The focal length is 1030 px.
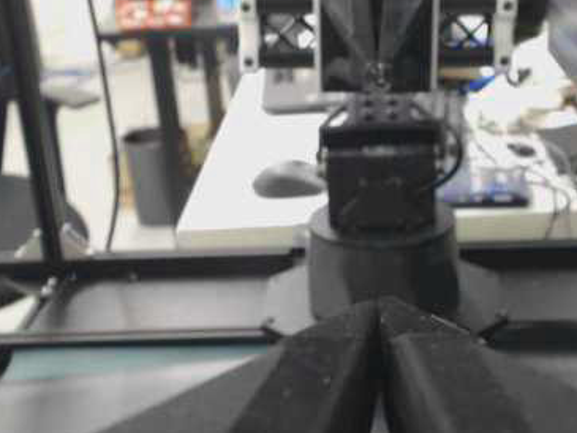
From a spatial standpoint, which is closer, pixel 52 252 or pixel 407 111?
pixel 407 111

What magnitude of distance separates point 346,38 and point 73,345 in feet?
1.207

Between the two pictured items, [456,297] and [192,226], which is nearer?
[456,297]

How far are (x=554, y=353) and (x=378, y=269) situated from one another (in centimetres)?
14.7

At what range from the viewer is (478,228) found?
1138 mm

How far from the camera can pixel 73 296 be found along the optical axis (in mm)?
897

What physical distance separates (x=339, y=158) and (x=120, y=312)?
10.40 inches

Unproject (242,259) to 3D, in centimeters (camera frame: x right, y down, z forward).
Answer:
(-4.0, 3.9, 91.4)

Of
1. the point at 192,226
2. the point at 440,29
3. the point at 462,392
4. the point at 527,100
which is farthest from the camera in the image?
the point at 527,100

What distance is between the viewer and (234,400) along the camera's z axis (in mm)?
102

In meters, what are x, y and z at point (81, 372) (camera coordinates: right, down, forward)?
(-0.154, 0.116, 0.772)

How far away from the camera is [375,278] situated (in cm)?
72.7

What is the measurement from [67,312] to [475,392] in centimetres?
79.8

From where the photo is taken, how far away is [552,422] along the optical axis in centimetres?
9.1

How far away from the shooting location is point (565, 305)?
2.660 ft

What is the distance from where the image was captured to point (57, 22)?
406.0 centimetres

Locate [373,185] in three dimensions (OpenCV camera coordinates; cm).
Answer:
(5.9, -2.1, 71.0)

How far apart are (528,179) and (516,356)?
0.525m

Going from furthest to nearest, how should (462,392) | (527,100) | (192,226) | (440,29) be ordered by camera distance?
(527,100) → (192,226) → (440,29) → (462,392)

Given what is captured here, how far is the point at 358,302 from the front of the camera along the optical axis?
2.456 feet

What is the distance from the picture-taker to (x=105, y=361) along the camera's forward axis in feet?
2.577

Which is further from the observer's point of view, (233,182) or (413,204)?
(233,182)

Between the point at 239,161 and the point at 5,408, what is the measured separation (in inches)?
26.50
